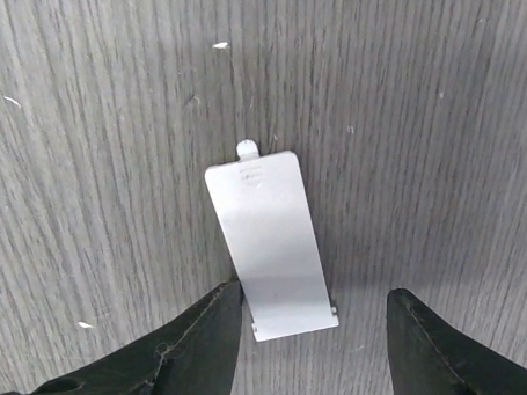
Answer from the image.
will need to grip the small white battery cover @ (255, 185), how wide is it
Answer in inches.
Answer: 0.9 inches
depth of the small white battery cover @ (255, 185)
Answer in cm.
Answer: 13.1 centimeters
